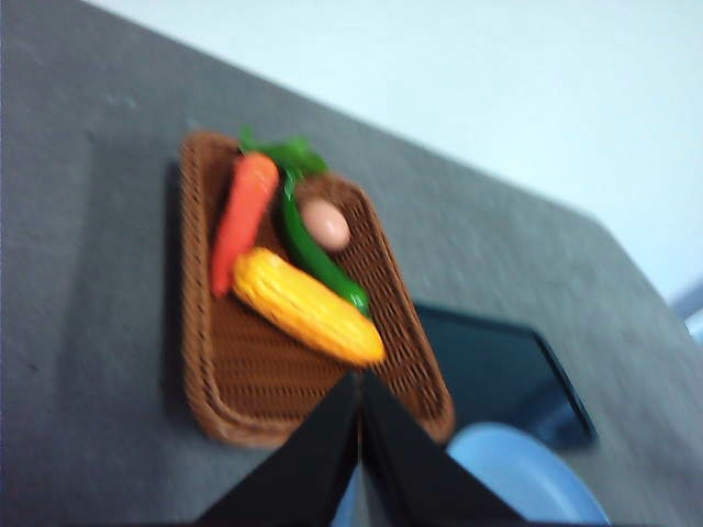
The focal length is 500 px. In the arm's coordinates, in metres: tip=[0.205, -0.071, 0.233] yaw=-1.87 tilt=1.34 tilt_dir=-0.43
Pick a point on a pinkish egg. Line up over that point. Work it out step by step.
Pinkish egg: pixel (326, 225)
Going straight down, the gripper lands: below the picture
Error right in the picture ~ 0.047 m
Error up in the picture ~ 0.332 m
Picture right, in the arm's axes = (cos(yaw), sin(yaw)) = (cos(-1.87), sin(-1.87)) = (-0.295, -0.956)
Picture up, in the arm's axes = (-sin(yaw), cos(yaw)) = (0.956, -0.295)
Move = error right * picture right + error up * picture up = 0.047 * (-0.295, -0.956) + 0.332 * (0.956, -0.295) = (0.304, -0.143) m
Target = tip + move = (0.205, -0.071) + (0.304, -0.143) = (0.509, -0.214) m
Distance to move = sqrt(0.304**2 + (-0.143)**2) = 0.336 m
Lined up already (within 0.02 m)? 0.336 >= 0.02, so no
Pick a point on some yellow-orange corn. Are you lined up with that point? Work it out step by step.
Yellow-orange corn: pixel (309, 306)
Going straight down, the gripper lands: below the picture
Error right in the picture ~ 0.039 m
Error up in the picture ~ 0.206 m
Picture right, in the arm's axes = (cos(yaw), sin(yaw)) = (cos(-1.87), sin(-1.87)) = (-0.295, -0.956)
Picture up, in the arm's axes = (-sin(yaw), cos(yaw)) = (0.956, -0.295)
Move = error right * picture right + error up * picture up = 0.039 * (-0.295, -0.956) + 0.206 * (0.956, -0.295) = (0.185, -0.098) m
Target = tip + move = (0.205, -0.071) + (0.185, -0.098) = (0.390, -0.169) m
Distance to move = sqrt(0.185**2 + (-0.098)**2) = 0.209 m
Lined up (within 0.02 m)? 0.209 >= 0.02, so no
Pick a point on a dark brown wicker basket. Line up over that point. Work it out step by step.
Dark brown wicker basket: pixel (255, 379)
Going straight down, the gripper lands: below the picture
Error right in the picture ~ 0.022 m
Error up in the picture ~ 0.163 m
Picture right, in the arm's axes = (cos(yaw), sin(yaw)) = (cos(-1.87), sin(-1.87)) = (-0.295, -0.956)
Picture up, in the arm's axes = (-sin(yaw), cos(yaw)) = (0.956, -0.295)
Move = error right * picture right + error up * picture up = 0.022 * (-0.295, -0.956) + 0.163 * (0.956, -0.295) = (0.149, -0.069) m
Target = tip + move = (0.205, -0.071) + (0.149, -0.069) = (0.354, -0.140) m
Distance to move = sqrt(0.149**2 + (-0.069)**2) = 0.164 m
Lined up already (within 0.02 m)? 0.164 >= 0.02, so no
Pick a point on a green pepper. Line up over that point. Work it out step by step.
Green pepper: pixel (313, 253)
Going straight down, the gripper lands: below the picture
Error right in the picture ~ 0.042 m
Error up in the picture ~ 0.295 m
Picture right, in the arm's axes = (cos(yaw), sin(yaw)) = (cos(-1.87), sin(-1.87)) = (-0.295, -0.956)
Picture up, in the arm's axes = (-sin(yaw), cos(yaw)) = (0.956, -0.295)
Move = error right * picture right + error up * picture up = 0.042 * (-0.295, -0.956) + 0.295 * (0.956, -0.295) = (0.270, -0.127) m
Target = tip + move = (0.205, -0.071) + (0.270, -0.127) = (0.475, -0.198) m
Distance to move = sqrt(0.270**2 + (-0.127)**2) = 0.298 m
Lined up already (within 0.02 m)? 0.298 >= 0.02, so no
